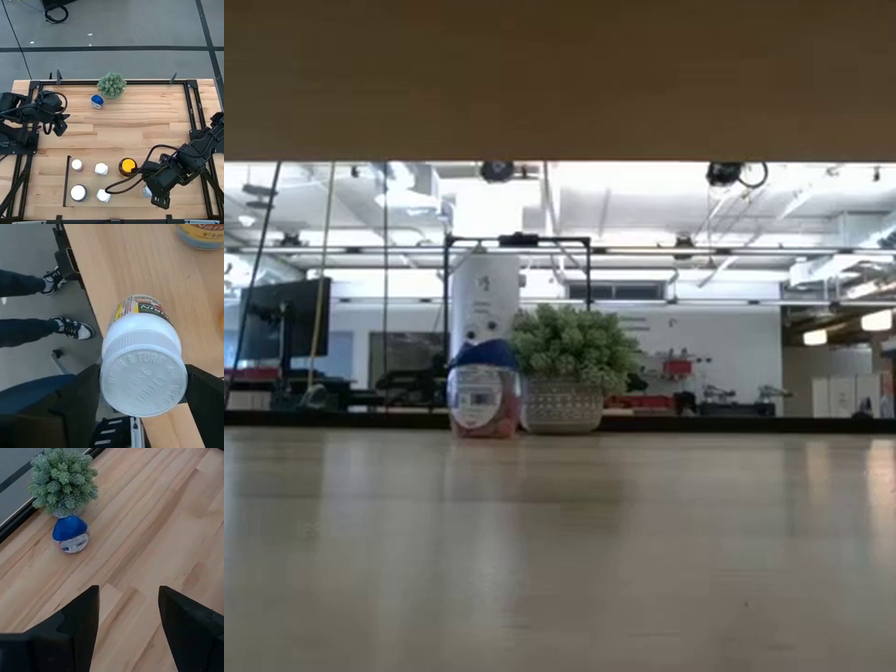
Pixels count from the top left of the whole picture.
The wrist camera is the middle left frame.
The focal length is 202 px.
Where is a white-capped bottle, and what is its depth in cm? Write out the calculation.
Location: (141, 379)
Edges: (101, 356), (181, 356)
Apparent size = 181 − 101 = 80 px
Real size ≈ 3.9 cm
Depth = focal length × real size / apparent size = 202 × 3.9 / 80 = 9.8 cm
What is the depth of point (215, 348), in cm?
19.0
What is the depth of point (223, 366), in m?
0.192
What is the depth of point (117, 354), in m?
0.093
